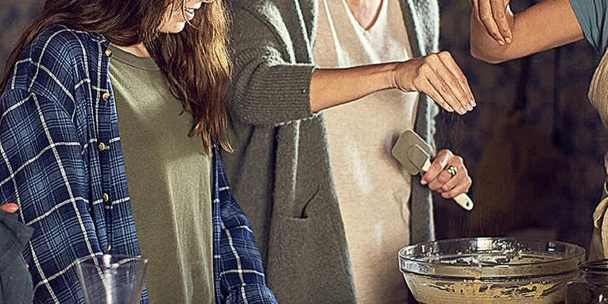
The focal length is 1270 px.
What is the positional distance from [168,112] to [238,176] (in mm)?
462

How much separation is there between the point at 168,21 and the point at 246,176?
1.99 feet

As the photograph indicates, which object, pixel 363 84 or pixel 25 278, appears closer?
pixel 25 278

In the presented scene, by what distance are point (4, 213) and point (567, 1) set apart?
1353 mm

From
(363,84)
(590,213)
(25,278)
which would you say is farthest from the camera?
(590,213)

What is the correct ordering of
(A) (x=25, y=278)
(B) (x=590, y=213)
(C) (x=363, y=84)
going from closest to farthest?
1. (A) (x=25, y=278)
2. (C) (x=363, y=84)
3. (B) (x=590, y=213)

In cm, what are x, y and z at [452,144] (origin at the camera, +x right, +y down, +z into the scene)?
(62, -3, 527)

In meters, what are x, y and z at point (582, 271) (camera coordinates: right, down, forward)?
(0.50, 0.22, 2.29)

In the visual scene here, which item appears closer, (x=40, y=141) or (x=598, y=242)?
(x=40, y=141)

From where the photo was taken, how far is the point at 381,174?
310 cm

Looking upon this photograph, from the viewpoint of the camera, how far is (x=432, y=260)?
8.46ft

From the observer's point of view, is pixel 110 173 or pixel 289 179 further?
pixel 289 179

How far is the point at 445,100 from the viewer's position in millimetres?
2620

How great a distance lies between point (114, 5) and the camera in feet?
8.00

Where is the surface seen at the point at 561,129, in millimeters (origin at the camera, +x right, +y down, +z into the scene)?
(1092, -94, 5392)

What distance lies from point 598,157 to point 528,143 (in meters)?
0.29

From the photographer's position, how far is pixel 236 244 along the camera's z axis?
8.60ft

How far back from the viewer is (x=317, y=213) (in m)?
2.93

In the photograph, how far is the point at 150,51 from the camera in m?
2.59

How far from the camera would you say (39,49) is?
237 cm

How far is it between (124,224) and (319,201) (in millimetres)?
661

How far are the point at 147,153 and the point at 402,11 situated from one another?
972 millimetres

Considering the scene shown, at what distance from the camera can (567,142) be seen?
540cm
